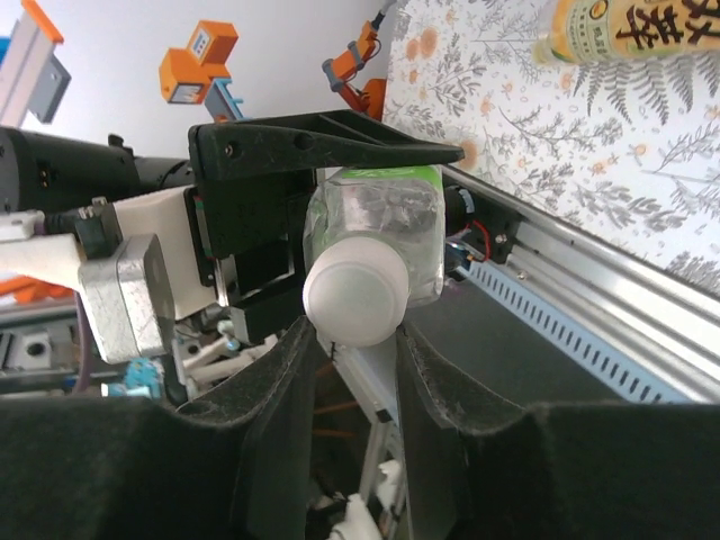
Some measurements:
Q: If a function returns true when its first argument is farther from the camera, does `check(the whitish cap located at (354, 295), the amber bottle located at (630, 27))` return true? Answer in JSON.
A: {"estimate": "no"}
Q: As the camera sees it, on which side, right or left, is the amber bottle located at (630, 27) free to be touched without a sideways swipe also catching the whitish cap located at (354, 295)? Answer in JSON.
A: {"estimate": "right"}
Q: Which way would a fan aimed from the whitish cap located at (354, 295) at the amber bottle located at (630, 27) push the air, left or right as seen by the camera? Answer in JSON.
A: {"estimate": "right"}
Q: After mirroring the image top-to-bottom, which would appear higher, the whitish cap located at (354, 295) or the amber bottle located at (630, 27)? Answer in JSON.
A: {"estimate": "the whitish cap"}
